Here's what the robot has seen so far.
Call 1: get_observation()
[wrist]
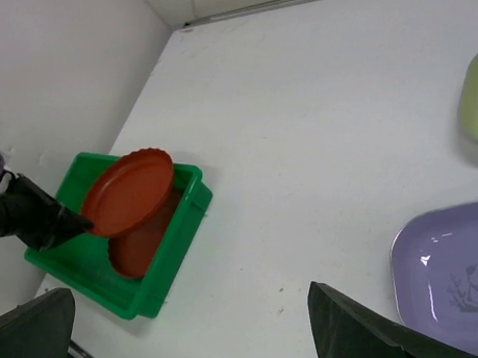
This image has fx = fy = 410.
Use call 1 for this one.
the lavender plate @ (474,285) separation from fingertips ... 0.355 metres
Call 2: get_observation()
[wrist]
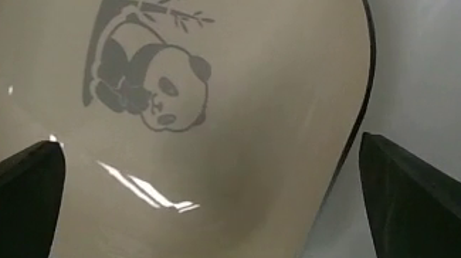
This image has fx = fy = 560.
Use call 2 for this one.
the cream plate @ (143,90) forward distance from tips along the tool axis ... 0.044 metres
